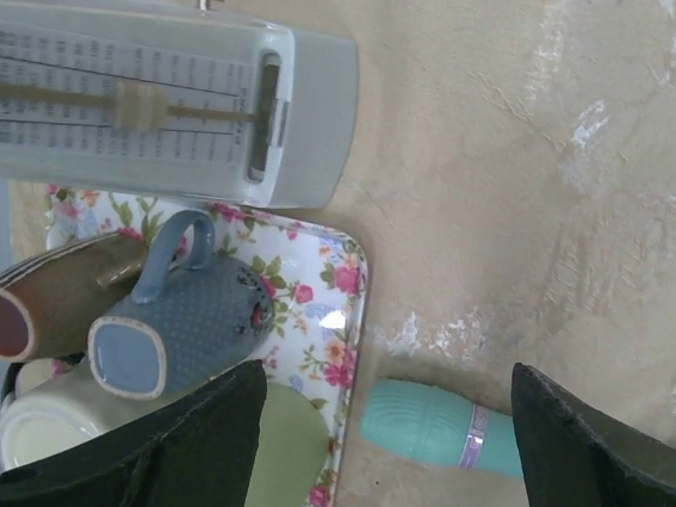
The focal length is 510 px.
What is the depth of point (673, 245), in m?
0.272
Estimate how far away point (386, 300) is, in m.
0.310
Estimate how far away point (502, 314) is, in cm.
30.0
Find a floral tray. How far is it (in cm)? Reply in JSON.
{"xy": [308, 257], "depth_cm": 30.9}
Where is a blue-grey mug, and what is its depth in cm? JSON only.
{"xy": [185, 328], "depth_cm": 25.4}
